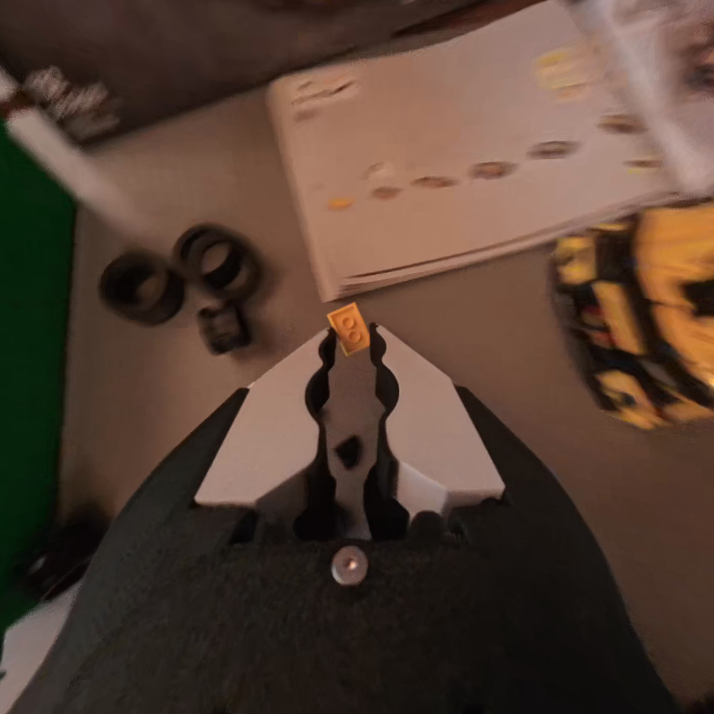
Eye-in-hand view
The camera sees point (48, 639) at a depth of 16.6cm.
The camera depth at point (339, 79) is 23.9cm.
From where the picture was taken, point (18, 417) is about 16.1cm away.
